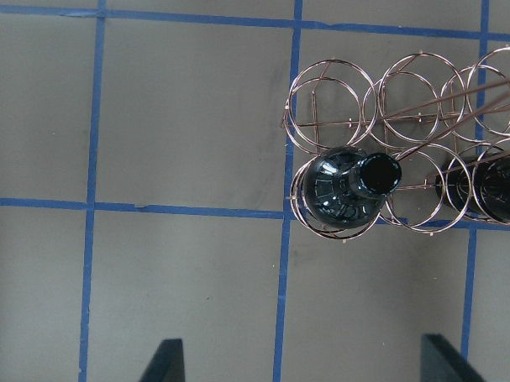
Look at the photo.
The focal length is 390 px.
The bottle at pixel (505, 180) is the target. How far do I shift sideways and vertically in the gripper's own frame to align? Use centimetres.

19.3 centimetres right, 6.0 centimetres up.

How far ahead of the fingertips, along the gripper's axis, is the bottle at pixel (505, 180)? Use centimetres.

Roughly 18.5 centimetres.

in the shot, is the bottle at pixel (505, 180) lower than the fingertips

No.

